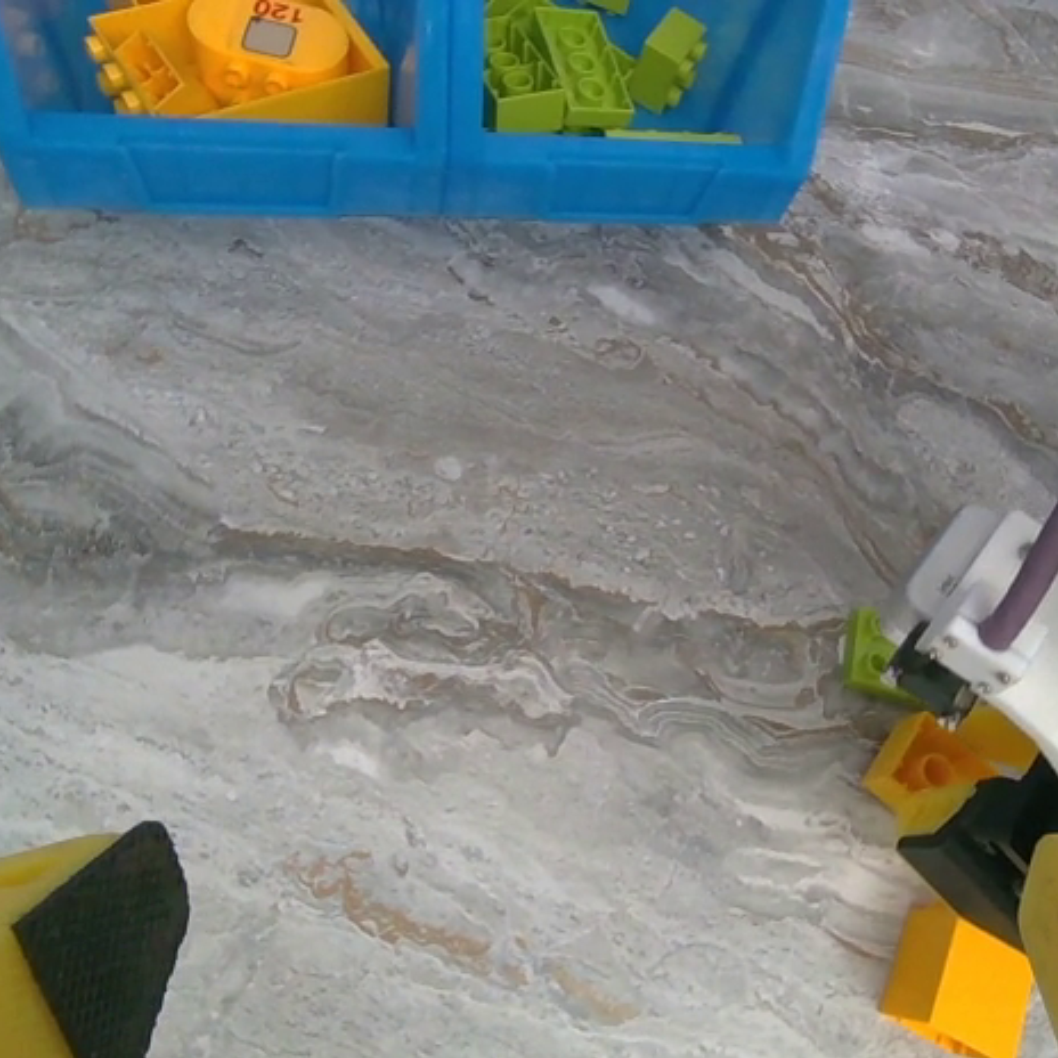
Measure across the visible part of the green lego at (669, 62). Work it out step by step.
Real size: about 2.6 cm
Opposite edges: (644, 51), (694, 73)
Size in pixels = sqrt((694 - 644)^2 + (73 - 51)^2) = 55 px
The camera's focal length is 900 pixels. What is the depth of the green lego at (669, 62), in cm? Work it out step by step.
Distance = focal length * real size / size in pixels = 900 * 2.6 / 55 = 42.5 cm
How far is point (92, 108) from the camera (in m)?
0.352
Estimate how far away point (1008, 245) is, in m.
0.469
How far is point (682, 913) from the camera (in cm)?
31.0
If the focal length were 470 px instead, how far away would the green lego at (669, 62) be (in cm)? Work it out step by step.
Distance = focal length * real size / size in pixels = 470 * 2.6 / 55 = 22.2 cm
